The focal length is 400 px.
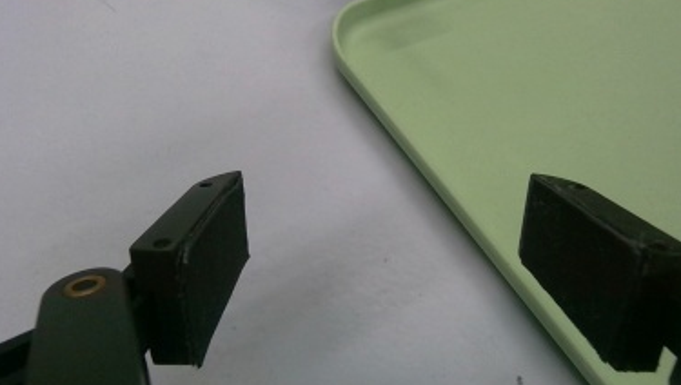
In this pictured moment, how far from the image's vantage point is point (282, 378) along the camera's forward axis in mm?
130

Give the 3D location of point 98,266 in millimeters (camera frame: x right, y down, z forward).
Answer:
(-85, 26, 139)

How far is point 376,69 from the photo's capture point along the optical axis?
19.4 cm

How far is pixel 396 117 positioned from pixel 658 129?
145mm

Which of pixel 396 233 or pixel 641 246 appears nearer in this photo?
pixel 641 246

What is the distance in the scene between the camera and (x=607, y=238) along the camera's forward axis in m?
0.073

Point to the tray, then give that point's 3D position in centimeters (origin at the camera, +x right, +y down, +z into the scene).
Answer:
(542,82), at (10.8, -5.9, 20.9)

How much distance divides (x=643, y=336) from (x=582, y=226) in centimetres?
2.2

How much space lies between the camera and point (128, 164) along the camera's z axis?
15.8 cm

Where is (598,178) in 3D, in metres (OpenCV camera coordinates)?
(0.122, -0.006, 0.184)

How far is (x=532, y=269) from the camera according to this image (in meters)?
0.096

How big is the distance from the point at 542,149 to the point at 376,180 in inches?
3.32

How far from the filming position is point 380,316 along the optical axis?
14.3cm

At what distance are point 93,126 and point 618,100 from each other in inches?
10.23

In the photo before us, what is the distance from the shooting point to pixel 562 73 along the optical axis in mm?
215

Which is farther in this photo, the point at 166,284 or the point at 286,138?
the point at 286,138

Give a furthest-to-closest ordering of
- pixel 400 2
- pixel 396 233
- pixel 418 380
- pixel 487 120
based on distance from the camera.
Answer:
pixel 400 2 > pixel 487 120 > pixel 396 233 > pixel 418 380

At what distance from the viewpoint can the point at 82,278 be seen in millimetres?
68
